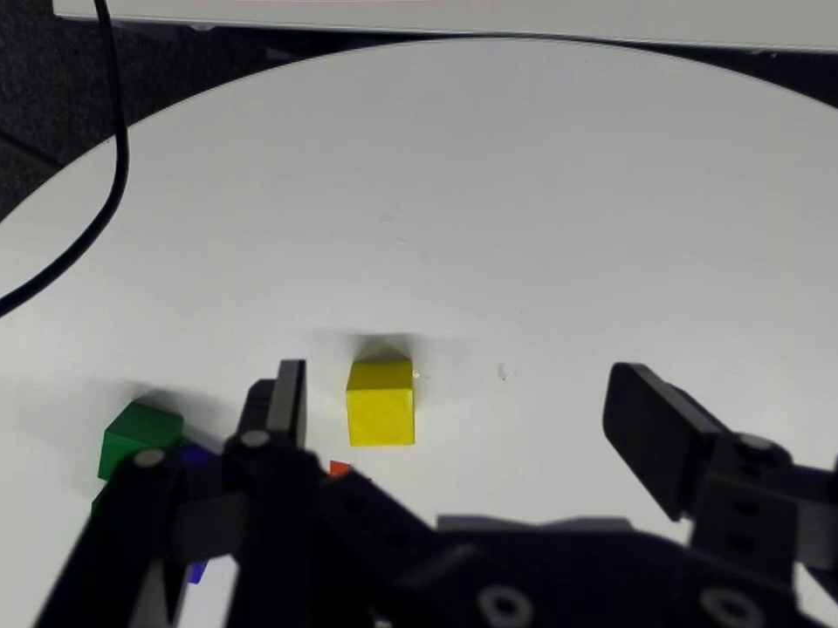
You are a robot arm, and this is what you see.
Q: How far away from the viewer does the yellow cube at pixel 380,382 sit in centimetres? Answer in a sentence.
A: From where the picture was taken, the yellow cube at pixel 380,382 is about 45.2 cm away.
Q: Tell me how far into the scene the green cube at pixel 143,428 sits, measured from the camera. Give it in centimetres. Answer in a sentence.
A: From the viewpoint of this photo, the green cube at pixel 143,428 is 49.9 cm away.
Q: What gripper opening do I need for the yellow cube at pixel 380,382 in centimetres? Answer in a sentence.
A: The yellow cube at pixel 380,382 is approximately 4.9 cm in width.
